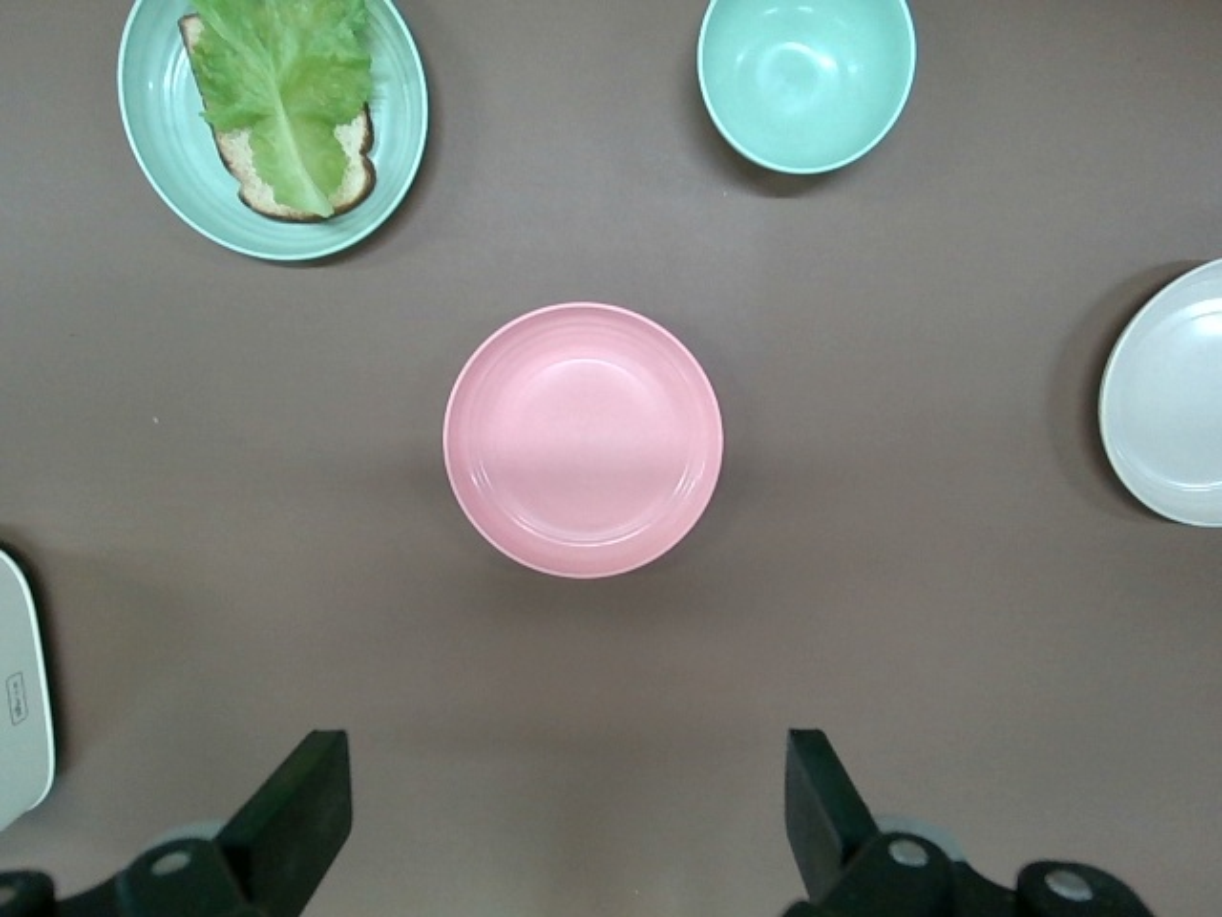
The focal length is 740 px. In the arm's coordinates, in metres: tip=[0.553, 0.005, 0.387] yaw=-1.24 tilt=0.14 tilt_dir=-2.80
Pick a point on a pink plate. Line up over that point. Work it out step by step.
Pink plate: at (583, 419)
Where the gripper would land: (601, 431)
Gap right in the picture ≈ -0.014 m
Gap up in the picture ≈ 0.010 m
Picture right, in the arm's axes = (cos(yaw), sin(yaw)) = (cos(-1.24), sin(-1.24)) = (0.325, -0.946)
Picture up, in the arm's axes = (-sin(yaw), cos(yaw)) = (0.946, 0.325)
Move = gap right × picture right + gap up × picture up = -0.014 × (0.325, -0.946) + 0.010 × (0.946, 0.325) = (0.005, 0.016) m
New position = tip + move = (0.553, 0.005) + (0.005, 0.016) = (0.558, 0.021) m
Length of the move = √(0.005² + 0.016²) = 0.017 m
Already lined up (within 0.02 m)? 0.017 < 0.02, so yes
